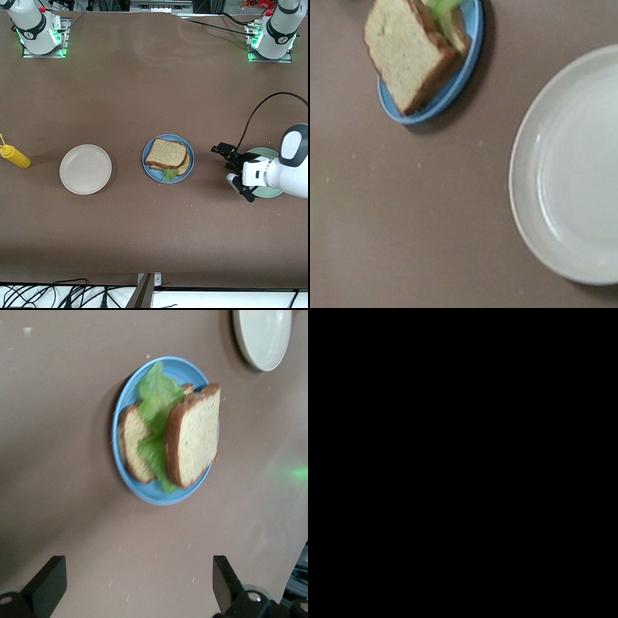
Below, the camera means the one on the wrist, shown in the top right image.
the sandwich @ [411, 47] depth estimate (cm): 72
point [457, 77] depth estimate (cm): 70
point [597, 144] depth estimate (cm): 53
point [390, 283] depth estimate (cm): 72
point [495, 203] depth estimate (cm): 62
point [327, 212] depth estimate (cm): 87
